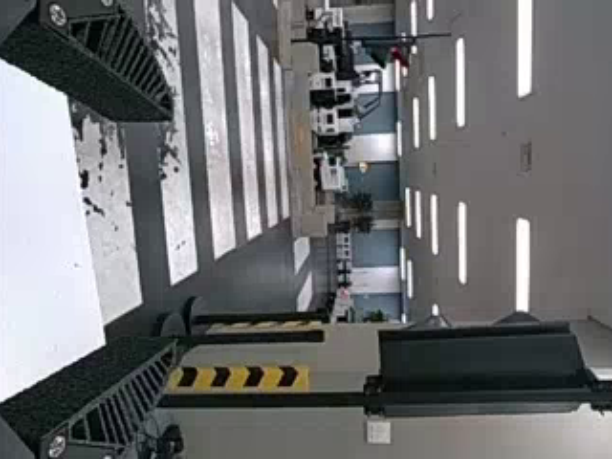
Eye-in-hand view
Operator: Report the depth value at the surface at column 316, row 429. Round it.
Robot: 2.27 meters
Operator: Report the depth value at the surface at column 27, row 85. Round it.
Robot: 0.48 meters
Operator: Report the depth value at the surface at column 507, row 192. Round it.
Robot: 4.27 meters
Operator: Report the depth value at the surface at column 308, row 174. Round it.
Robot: 7.14 meters
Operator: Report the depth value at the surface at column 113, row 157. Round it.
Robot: 1.94 meters
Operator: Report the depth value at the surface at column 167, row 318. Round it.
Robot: 2.33 meters
